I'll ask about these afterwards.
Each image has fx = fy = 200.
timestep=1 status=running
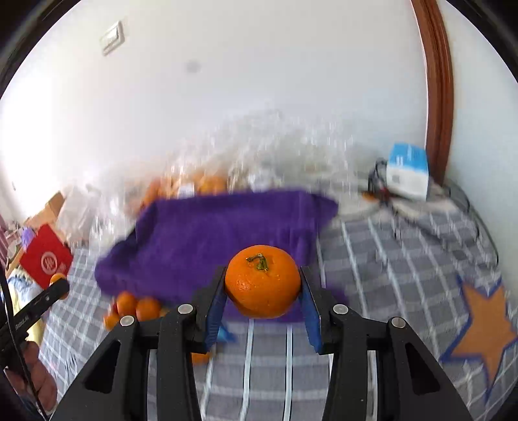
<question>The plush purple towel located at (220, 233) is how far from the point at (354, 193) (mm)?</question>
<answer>249 millimeters</answer>
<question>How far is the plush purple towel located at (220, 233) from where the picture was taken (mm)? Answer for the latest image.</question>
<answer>328 millimeters</answer>
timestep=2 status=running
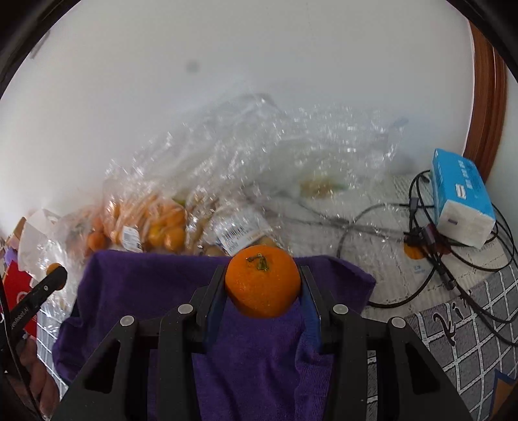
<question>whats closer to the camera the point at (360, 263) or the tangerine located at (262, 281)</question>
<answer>the tangerine located at (262, 281)</answer>
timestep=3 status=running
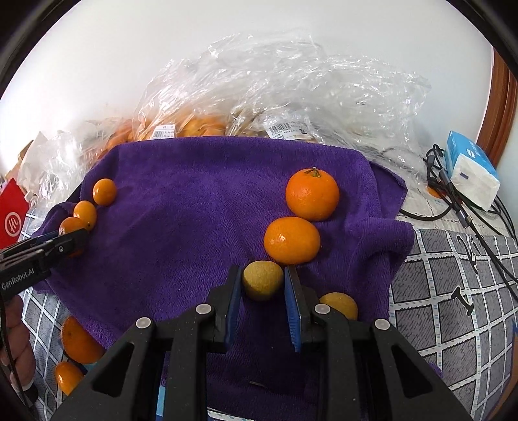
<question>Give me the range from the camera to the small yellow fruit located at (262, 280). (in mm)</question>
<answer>106 millimeters</answer>
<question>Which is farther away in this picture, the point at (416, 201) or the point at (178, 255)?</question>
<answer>the point at (416, 201)</answer>
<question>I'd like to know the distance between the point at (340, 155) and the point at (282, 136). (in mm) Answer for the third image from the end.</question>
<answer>121 millimeters</answer>
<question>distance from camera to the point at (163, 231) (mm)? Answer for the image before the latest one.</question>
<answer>246 millimeters</answer>
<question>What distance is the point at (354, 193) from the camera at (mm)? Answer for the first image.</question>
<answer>341 millimeters</answer>
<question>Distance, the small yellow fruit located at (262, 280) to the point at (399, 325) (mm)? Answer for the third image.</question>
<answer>101 millimeters</answer>
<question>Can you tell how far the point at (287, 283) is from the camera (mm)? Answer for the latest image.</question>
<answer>103 millimeters</answer>
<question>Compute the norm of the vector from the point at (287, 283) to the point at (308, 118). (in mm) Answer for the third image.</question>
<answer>183 millimeters</answer>
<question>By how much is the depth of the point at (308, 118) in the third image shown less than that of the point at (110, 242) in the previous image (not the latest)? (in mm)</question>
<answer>79 millimeters</answer>
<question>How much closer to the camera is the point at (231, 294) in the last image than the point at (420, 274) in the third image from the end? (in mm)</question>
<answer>102 millimeters</answer>
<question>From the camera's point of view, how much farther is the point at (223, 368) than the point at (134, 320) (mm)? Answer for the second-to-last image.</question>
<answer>77 millimeters</answer>
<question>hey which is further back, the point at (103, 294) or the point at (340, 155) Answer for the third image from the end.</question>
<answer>the point at (340, 155)</answer>
